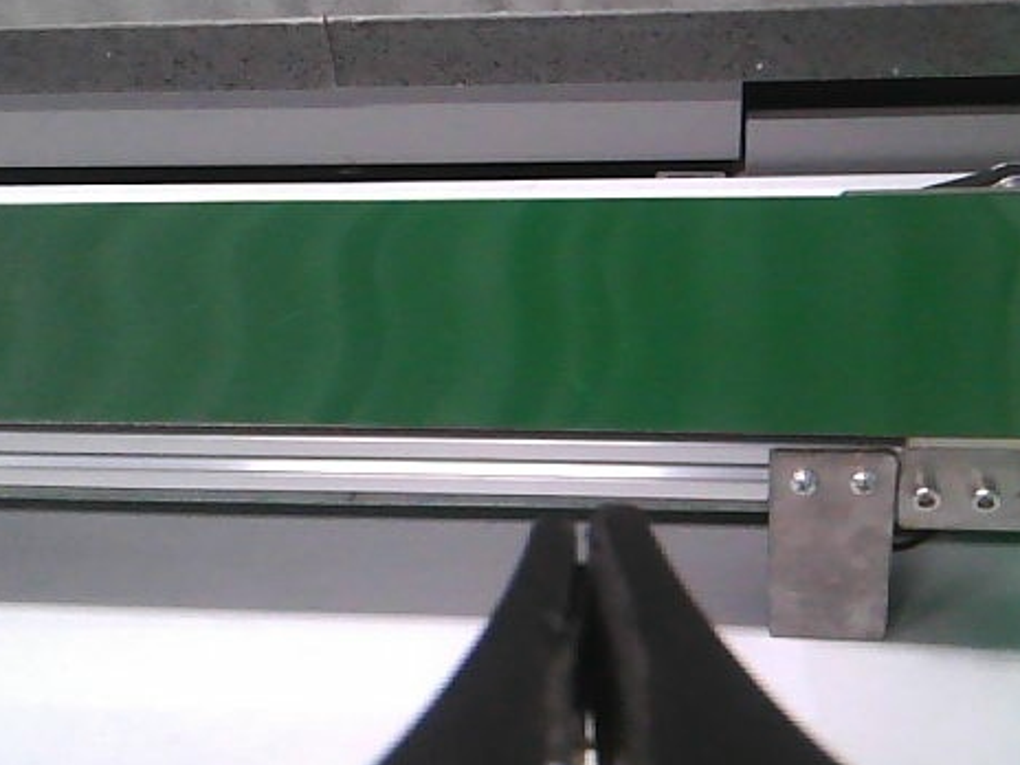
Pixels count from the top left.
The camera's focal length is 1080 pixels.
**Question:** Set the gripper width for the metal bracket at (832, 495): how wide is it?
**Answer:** 1.3 in

